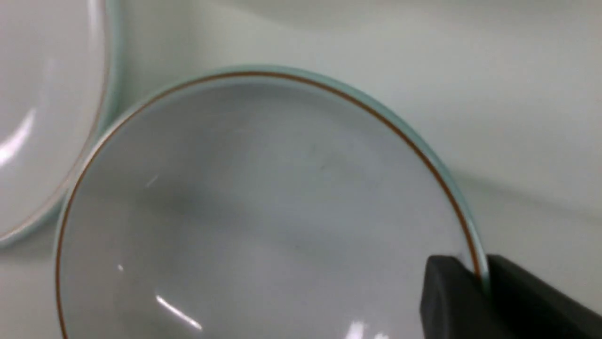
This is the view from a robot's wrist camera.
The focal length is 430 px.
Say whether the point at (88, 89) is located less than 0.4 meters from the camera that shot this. yes
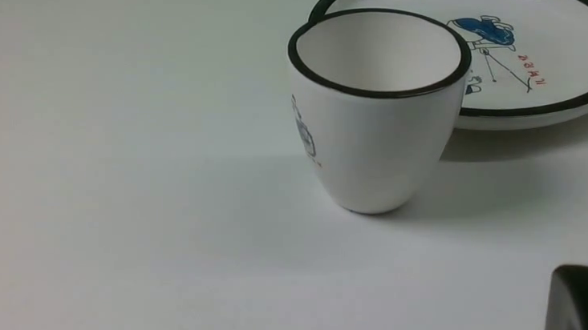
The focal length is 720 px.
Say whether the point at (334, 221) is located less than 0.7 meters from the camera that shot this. yes
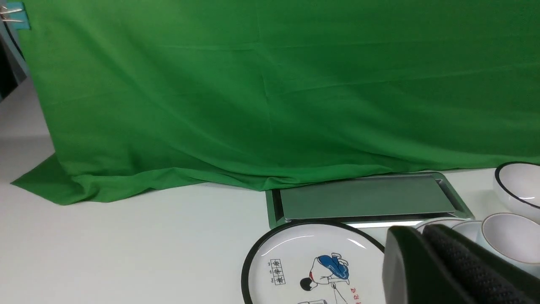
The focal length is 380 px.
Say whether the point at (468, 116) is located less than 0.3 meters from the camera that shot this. no
